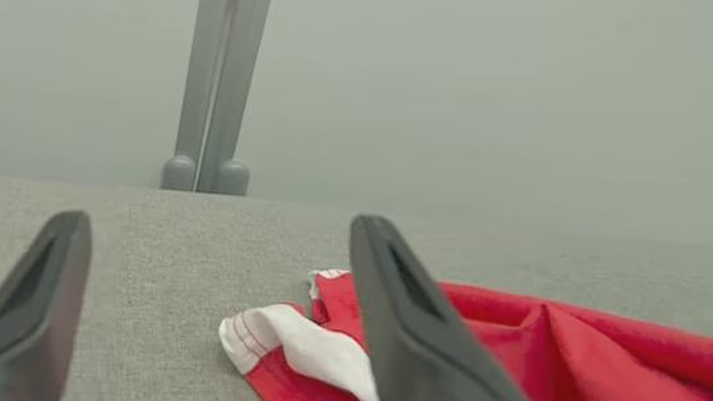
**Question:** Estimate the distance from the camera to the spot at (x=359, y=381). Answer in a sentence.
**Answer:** The camera is separated from the spot at (x=359, y=381) by 0.274 meters.

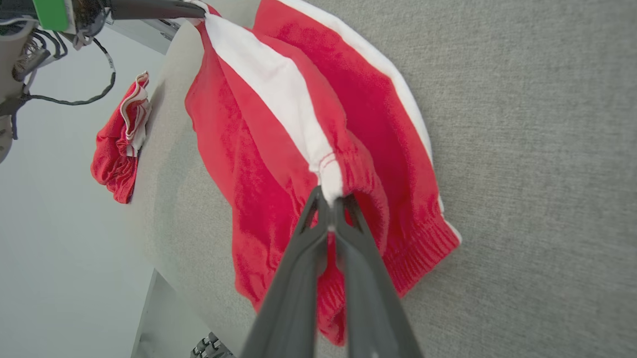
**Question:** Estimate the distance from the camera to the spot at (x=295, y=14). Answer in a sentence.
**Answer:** The camera is separated from the spot at (x=295, y=14) by 0.244 meters.

